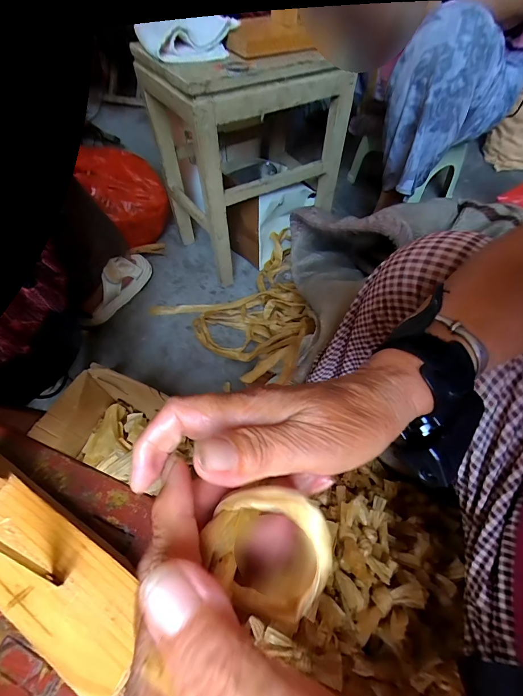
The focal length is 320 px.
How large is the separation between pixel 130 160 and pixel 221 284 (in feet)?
1.291

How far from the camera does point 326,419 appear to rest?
0.148m

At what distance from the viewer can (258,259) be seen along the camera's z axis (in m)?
0.872

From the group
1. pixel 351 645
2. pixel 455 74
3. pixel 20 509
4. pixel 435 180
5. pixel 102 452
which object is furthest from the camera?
pixel 435 180

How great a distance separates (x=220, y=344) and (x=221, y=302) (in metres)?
0.135

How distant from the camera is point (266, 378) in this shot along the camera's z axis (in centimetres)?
66.9

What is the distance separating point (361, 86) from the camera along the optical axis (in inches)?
31.46

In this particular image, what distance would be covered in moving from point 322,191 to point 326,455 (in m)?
0.798

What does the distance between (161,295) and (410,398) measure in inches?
30.86

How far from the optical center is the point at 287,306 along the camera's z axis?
29.62 inches

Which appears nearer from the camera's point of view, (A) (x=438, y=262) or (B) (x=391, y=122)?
(A) (x=438, y=262)

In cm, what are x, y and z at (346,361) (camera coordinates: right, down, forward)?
(11.3, 1.8, 42.5)

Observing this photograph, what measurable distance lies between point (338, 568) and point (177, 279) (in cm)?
76.3

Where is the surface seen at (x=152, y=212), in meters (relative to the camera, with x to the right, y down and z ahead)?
(-0.297, -0.370, 0.865)

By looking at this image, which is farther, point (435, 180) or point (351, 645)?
point (435, 180)

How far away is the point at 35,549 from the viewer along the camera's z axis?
172mm

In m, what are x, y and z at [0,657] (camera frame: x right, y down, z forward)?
(-0.133, 0.157, 0.162)

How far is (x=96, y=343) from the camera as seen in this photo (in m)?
0.742

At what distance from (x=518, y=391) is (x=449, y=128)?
59.9 cm

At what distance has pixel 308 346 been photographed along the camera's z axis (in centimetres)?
55.7

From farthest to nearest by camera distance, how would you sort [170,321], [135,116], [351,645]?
[135,116], [170,321], [351,645]

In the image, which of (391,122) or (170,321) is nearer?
(391,122)

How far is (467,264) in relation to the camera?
0.748 ft
